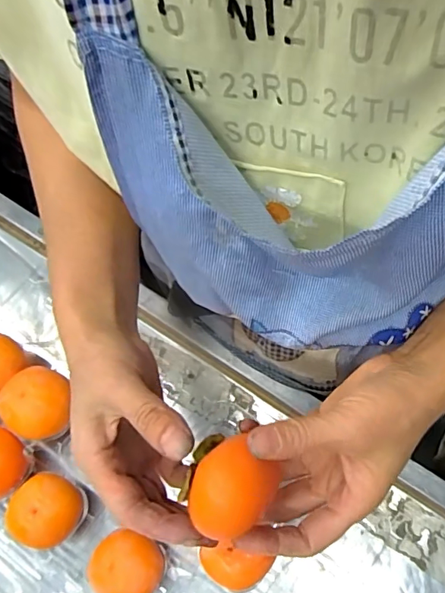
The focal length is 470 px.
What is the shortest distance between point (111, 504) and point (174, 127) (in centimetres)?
18.6

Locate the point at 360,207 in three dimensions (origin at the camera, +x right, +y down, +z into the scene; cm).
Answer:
(6.7, -4.1, 22.6)

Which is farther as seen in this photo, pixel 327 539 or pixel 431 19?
pixel 327 539

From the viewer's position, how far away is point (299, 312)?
0.28 metres

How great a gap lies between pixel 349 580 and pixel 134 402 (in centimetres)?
25.4

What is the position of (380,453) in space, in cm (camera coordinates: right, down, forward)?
(8.2, 8.1, 22.4)

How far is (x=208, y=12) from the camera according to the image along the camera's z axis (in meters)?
0.18

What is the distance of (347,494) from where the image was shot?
0.753 feet

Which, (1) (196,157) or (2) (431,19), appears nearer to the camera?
(2) (431,19)

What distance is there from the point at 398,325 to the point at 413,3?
0.17 metres

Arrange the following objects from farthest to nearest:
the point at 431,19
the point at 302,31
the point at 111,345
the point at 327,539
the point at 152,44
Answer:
the point at 111,345, the point at 327,539, the point at 152,44, the point at 302,31, the point at 431,19

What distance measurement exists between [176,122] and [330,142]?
0.203 ft

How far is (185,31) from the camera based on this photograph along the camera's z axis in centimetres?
19.0

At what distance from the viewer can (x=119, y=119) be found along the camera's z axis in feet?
0.76

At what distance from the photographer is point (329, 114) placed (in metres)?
0.19

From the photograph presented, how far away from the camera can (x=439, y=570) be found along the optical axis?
1.100 feet

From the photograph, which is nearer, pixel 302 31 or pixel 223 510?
pixel 302 31

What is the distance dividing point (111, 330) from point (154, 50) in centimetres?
15.1

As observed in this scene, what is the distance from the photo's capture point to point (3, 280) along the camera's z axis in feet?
1.71

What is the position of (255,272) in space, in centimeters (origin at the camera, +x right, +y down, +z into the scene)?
(2.0, -1.2, 27.3)

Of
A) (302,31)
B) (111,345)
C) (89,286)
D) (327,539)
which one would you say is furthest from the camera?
(89,286)

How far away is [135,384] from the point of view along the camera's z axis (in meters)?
0.25

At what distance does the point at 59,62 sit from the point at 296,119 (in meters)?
0.14
